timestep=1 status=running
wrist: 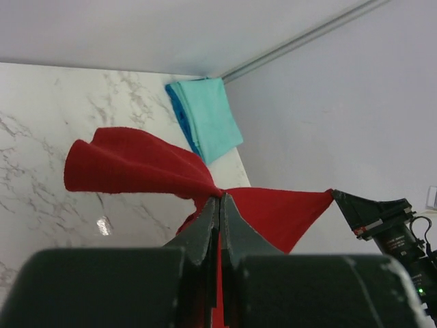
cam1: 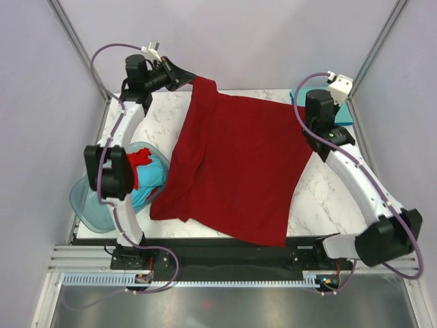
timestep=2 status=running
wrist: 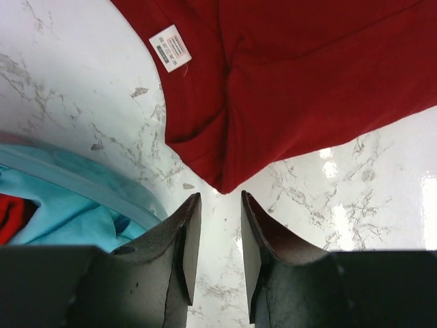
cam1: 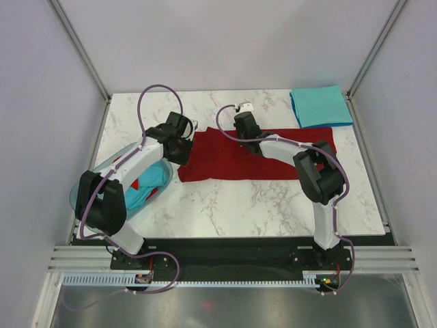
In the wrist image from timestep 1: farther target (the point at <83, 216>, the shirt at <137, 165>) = the point at <83, 216>
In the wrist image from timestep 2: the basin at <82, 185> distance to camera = 16.8 cm
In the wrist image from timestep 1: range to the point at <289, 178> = 88.1 cm
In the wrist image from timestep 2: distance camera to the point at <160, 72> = 20.2 cm
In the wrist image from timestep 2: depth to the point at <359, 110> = 19.1 cm
